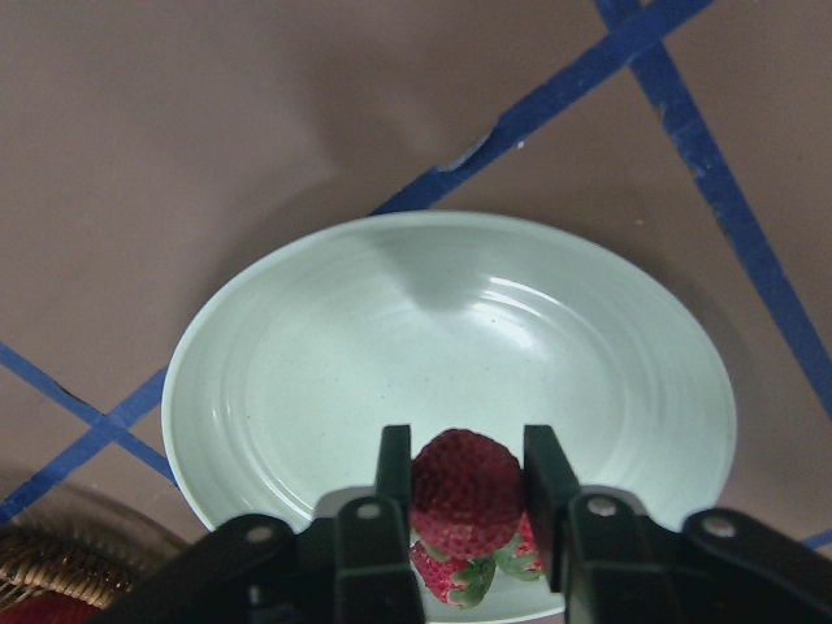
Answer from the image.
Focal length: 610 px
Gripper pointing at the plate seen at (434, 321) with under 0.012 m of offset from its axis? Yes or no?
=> No
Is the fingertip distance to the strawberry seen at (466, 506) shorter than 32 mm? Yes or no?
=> Yes
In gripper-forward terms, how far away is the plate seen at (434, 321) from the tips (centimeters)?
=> About 5.1 cm along the axis.
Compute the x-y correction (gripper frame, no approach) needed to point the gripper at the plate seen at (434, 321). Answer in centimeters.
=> It's 1.0 cm left and 2.5 cm up in the gripper's frame.
